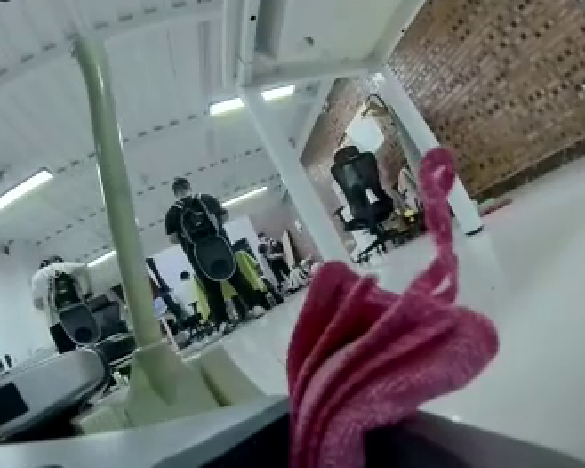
Which sits closer to the camera, the spot at <155, 109> or the spot at <441, 344>, in this frame?
Answer:
the spot at <441, 344>
Which sits closer to the camera, the spot at <457, 340> or the spot at <217, 107>, in this frame?
Answer:
the spot at <457, 340>
Which sits closer to the camera, the spot at <461, 134> or the spot at <425, 440>, in this frame?
Answer:
the spot at <425, 440>
Depth of the spot at <525, 54> from the viewer?
Answer:
1.39 meters
